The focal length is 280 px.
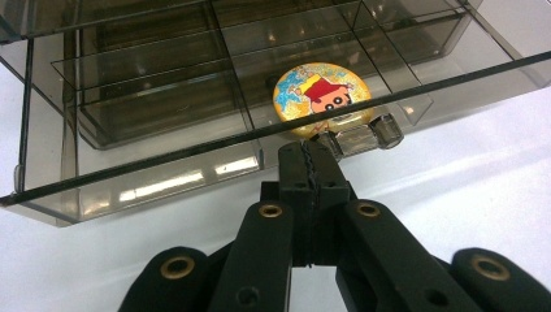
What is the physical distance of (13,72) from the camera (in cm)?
10.5

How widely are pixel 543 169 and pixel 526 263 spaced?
5.7 cm

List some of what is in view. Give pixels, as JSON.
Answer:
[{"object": "small clear knob", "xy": [360, 137]}]

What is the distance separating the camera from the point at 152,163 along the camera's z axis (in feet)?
0.27

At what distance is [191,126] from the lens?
0.16m

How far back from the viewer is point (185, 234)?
0.437 feet

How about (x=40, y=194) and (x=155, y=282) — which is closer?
(x=155, y=282)

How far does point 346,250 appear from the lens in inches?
2.75

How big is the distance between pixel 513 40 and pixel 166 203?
26.1cm

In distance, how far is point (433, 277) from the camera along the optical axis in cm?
4.9

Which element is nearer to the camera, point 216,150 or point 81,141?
point 216,150

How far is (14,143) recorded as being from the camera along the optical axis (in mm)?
158

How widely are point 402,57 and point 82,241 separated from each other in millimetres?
216

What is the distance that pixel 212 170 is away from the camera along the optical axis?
99 mm

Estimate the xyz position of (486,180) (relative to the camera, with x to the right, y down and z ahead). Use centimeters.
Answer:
(11.3, 1.3, 14.9)

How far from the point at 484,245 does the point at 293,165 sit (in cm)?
11.3

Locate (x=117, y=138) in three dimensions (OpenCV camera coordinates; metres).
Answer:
(-0.088, -0.010, 0.157)

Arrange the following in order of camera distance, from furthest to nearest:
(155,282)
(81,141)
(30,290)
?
(81,141) → (30,290) → (155,282)
